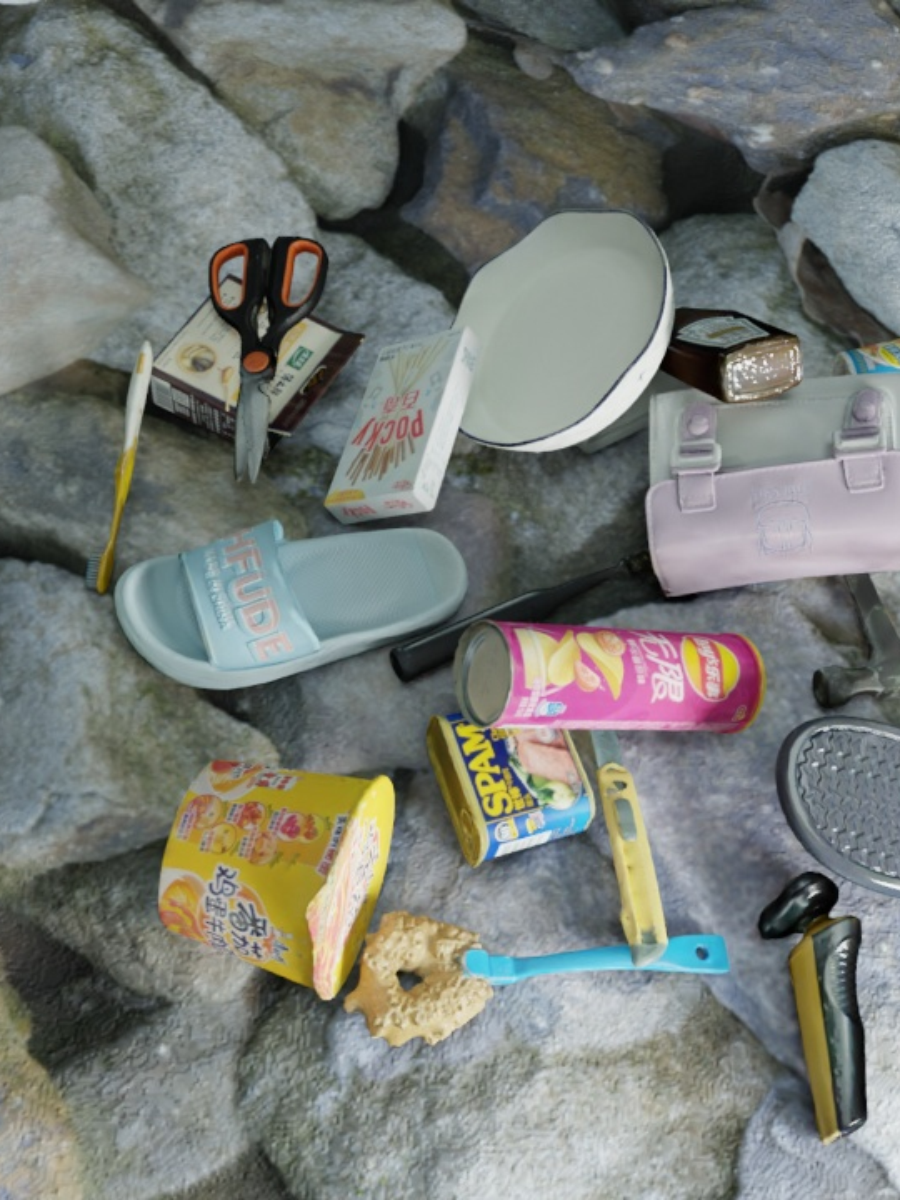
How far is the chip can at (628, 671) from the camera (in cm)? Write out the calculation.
Opposite edges: (453, 671), (764, 683)
Real span across the view ≈ 20.6 cm
Apparent span = √((764 − 453)² + (683 − 671)²) = 311 px
Focal length ≈ 1530 px
Distance = focal length × real span / apparent span = 1530 × 20.6 / 311 = 101.3 cm
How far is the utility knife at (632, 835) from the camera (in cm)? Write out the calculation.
Opposite edges: (603, 732), (653, 963)
Real span across the view ≈ 15.9 cm
Apparent span = √((653 − 603)² + (963 − 732)²) = 236 px
Distance = focal length × real span / apparent span = 1530 × 15.9 / 236 = 103.1 cm
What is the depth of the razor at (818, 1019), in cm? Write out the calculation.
Opposite edges: (792, 878), (864, 1122)
Real span across the view ≈ 16.4 cm
Apparent span = √((864 − 792)² + (1122 − 878)²) = 254 px
Distance = focal length × real span / apparent span = 1530 × 16.4 / 254 = 98.8 cm
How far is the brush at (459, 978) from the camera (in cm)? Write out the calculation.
Opposite edges: (364, 946), (725, 973)
Real span across the view ≈ 23.0 cm
Apparent span = √((725 − 364)² + (973 − 946)²) = 362 px
Distance = focal length × real span / apparent span = 1530 × 23.0 / 362 = 97.2 cm
